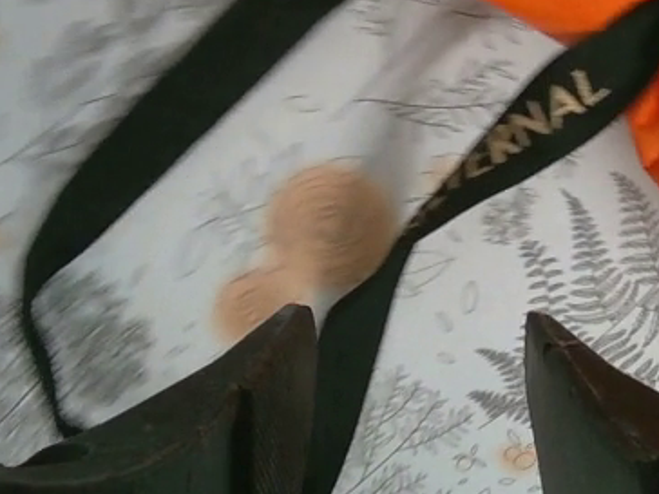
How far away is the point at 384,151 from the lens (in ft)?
0.79

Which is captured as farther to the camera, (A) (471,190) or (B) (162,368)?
(B) (162,368)

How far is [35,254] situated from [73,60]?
0.234 feet

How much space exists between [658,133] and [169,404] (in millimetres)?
173

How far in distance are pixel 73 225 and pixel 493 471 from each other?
0.611 ft

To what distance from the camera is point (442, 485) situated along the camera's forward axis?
288mm

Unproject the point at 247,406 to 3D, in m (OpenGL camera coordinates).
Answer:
(-0.011, -0.021, -0.097)

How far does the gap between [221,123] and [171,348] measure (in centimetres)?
8.8

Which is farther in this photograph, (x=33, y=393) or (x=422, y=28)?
(x=33, y=393)

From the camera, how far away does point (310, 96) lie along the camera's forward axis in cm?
23.6

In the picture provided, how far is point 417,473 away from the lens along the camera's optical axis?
287 mm

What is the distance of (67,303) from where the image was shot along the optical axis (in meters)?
0.27

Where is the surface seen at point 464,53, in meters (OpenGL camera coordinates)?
(0.044, 0.063, -0.227)

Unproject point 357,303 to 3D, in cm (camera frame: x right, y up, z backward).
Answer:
(1.1, -2.0, -26.0)

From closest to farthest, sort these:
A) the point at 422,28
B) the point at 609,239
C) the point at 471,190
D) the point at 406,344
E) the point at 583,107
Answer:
the point at 583,107 → the point at 471,190 → the point at 422,28 → the point at 609,239 → the point at 406,344

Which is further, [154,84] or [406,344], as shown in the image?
[406,344]

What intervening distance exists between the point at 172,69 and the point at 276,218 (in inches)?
2.34

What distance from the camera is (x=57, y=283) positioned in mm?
267

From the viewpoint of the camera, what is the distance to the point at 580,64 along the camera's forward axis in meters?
0.18

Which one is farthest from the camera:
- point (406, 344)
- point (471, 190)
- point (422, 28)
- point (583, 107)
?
point (406, 344)

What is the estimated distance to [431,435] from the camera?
0.918 ft

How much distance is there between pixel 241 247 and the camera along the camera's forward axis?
257mm

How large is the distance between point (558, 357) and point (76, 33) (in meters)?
0.19
